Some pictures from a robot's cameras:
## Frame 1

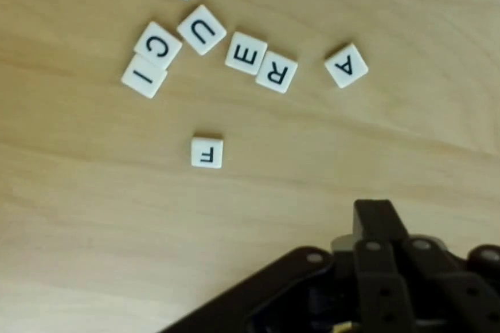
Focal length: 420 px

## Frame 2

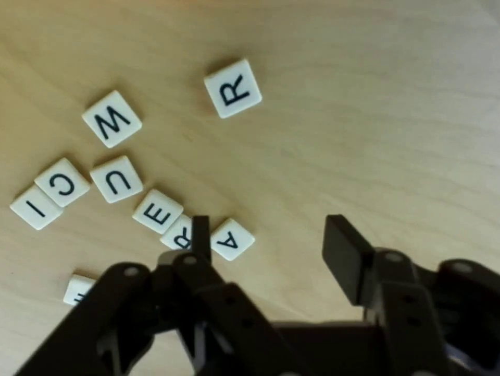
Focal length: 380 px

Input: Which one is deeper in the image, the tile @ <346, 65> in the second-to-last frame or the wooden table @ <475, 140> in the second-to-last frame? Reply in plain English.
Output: Farther: the wooden table
